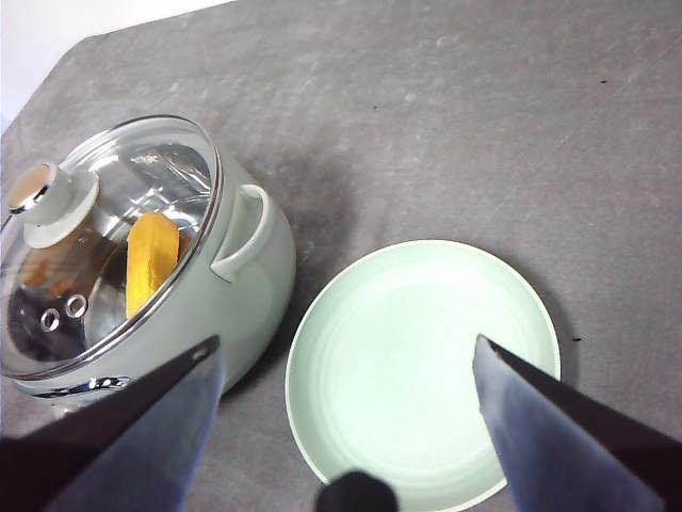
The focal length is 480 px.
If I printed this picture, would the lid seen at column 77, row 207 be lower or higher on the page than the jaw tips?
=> Higher
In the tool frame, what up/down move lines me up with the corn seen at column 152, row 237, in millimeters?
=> Down 72 mm
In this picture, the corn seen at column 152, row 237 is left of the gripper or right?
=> Left
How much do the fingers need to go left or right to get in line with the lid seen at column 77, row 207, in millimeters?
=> Left 216 mm
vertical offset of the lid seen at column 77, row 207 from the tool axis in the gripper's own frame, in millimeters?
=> Down 32 mm
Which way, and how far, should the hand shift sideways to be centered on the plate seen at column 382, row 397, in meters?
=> Right 0.025 m
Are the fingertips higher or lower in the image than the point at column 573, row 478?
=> Higher
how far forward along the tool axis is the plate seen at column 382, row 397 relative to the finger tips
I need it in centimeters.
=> 18.1 cm
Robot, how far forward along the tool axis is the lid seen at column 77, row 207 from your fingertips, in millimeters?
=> 258 mm
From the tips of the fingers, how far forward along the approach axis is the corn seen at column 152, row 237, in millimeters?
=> 302 mm
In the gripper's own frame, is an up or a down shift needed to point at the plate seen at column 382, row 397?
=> Down
